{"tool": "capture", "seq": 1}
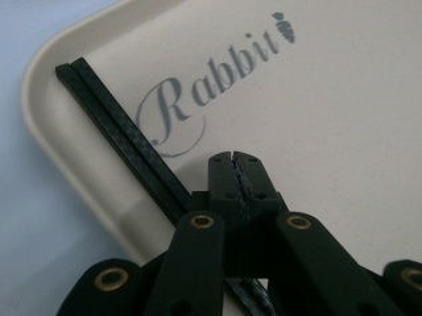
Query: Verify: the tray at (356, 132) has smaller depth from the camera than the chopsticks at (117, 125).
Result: Nope
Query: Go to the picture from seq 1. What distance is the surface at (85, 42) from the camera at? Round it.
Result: 5 inches
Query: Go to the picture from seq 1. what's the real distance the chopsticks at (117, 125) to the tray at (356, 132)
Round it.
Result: 4 inches
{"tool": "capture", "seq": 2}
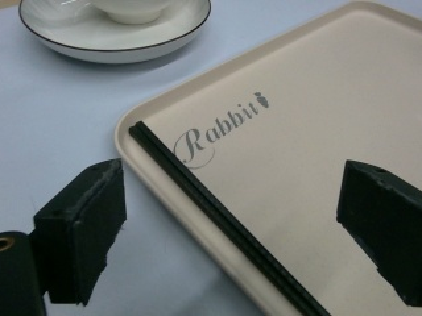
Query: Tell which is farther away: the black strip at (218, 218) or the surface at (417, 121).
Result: The surface at (417, 121)
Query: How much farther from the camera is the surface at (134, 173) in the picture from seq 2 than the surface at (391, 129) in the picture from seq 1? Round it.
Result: 2 inches
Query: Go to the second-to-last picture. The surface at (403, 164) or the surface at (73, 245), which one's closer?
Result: The surface at (73, 245)
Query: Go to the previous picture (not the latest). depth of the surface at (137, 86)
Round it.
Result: 5 inches
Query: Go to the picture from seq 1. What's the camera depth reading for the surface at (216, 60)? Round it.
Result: 5 inches
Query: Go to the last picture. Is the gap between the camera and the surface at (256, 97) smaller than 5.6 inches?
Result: Nope
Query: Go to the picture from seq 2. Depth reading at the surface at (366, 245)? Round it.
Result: 3 inches
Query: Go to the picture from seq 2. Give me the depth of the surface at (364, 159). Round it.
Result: 8 inches
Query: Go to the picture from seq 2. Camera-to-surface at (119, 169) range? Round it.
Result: 3 inches
